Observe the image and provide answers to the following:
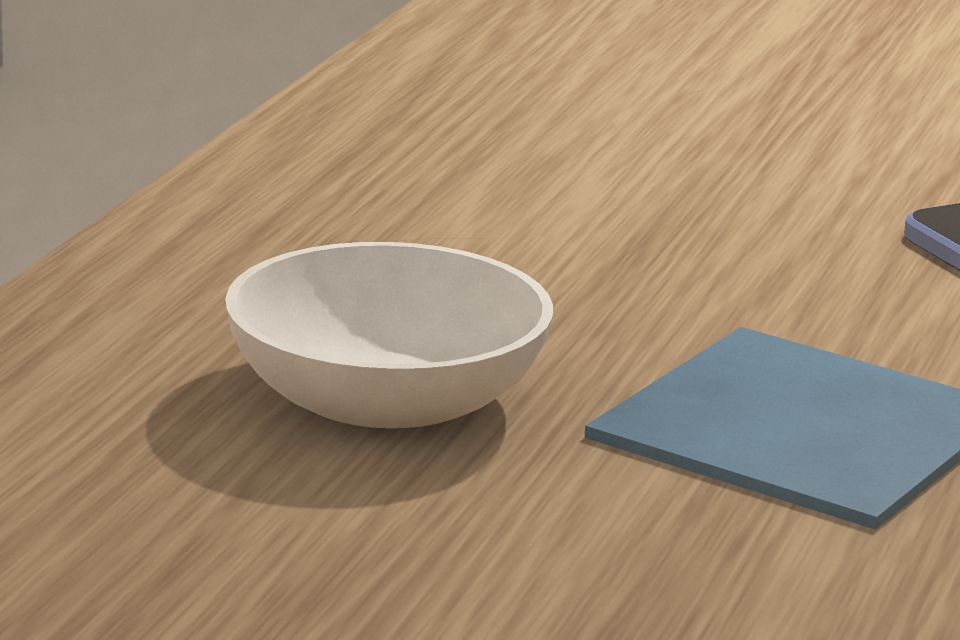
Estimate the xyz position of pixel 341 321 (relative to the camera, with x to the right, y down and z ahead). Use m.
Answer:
(-0.040, 0.000, 0.826)

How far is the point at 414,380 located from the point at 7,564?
120 millimetres

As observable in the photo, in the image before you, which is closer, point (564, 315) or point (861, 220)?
point (564, 315)

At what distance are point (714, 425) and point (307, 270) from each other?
0.128m

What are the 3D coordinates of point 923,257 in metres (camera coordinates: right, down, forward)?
(0.143, -0.020, 0.921)

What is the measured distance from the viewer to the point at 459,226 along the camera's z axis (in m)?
0.929

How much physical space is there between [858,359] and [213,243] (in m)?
0.210

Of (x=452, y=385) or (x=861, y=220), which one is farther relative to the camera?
(x=861, y=220)

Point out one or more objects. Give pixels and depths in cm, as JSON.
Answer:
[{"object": "tile", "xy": [794, 426], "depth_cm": 78.7}]

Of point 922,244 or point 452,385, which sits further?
point 922,244

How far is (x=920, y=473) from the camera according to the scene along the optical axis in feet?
2.504

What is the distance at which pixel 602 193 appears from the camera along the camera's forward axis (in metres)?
0.963

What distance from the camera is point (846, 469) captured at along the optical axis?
0.764 m

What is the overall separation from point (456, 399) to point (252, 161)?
23.9 cm

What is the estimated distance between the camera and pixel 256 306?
2.645 ft

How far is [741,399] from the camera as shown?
803mm

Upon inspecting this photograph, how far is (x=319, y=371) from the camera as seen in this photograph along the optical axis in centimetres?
75.4

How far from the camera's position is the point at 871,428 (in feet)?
2.587
